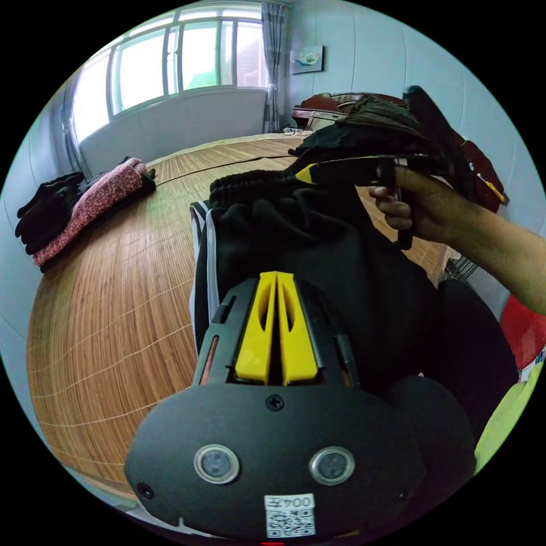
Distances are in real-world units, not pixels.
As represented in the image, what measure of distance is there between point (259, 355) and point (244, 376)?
0.46 inches

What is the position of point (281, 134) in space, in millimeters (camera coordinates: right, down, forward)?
(75, -1540, 1319)

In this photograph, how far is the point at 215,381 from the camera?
56 millimetres

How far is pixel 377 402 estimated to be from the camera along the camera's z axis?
0.140 feet

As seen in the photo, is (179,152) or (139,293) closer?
(139,293)

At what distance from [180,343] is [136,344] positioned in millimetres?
76

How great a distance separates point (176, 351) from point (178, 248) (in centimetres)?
19.3

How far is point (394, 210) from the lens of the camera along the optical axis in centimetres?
15.8

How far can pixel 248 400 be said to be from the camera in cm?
4.6

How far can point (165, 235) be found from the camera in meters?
0.298

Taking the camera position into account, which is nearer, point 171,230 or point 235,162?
point 171,230

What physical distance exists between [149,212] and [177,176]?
27.9 cm

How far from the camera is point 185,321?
193 millimetres

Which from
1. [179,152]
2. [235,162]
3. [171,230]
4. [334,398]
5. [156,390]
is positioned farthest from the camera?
[179,152]

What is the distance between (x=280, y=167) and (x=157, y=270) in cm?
57.5

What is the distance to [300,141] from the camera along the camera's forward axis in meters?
1.060

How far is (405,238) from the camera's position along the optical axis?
0.176 metres

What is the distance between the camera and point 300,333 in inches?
3.05

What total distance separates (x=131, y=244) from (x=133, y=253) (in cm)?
4.3

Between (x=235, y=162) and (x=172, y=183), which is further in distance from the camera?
(x=235, y=162)

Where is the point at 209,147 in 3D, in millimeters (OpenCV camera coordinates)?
(-491, -983, 918)

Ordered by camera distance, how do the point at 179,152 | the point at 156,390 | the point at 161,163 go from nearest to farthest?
the point at 156,390, the point at 161,163, the point at 179,152

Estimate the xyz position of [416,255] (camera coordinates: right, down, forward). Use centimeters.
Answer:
(32.3, -4.9, 27.6)
